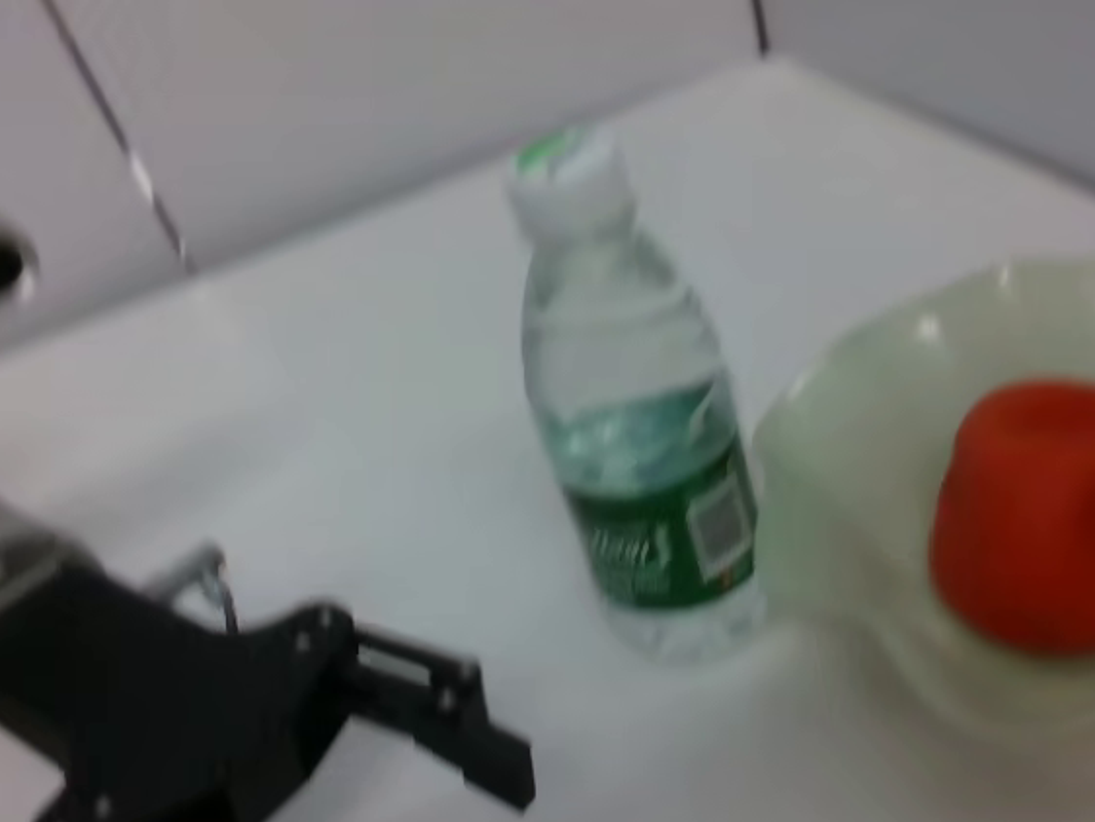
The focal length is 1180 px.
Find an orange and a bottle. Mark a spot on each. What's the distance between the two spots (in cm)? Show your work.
Orange: pixel (1057, 517), depth ≈ 32.7 cm
Bottle: pixel (640, 478), depth ≈ 33.6 cm
Offset in the image plane ≈ 11.5 cm
Depth offset = 33.6 - 32.7 = 0.9 cm
Straight-line distance = √(offset in the image plane² + depth offset²) = √(11.5² + 0.9²) = 11.5 cm
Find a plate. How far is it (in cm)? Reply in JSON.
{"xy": [852, 470], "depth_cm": 40.2}
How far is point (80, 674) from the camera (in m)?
0.278
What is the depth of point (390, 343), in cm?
61.4
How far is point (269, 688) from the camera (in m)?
0.269
